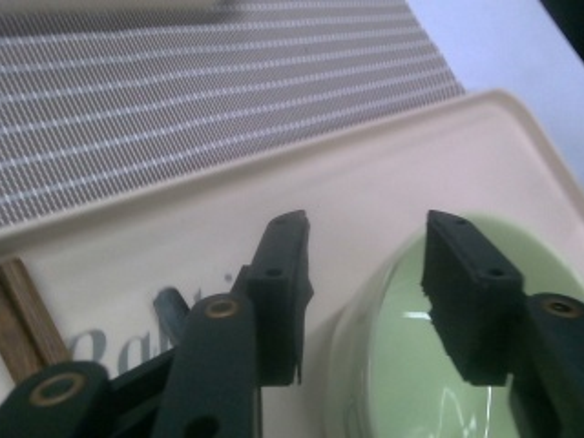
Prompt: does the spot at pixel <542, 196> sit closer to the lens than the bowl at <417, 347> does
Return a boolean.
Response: false

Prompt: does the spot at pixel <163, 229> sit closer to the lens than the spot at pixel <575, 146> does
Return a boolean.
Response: true

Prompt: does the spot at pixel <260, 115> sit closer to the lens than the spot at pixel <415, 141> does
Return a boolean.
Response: true

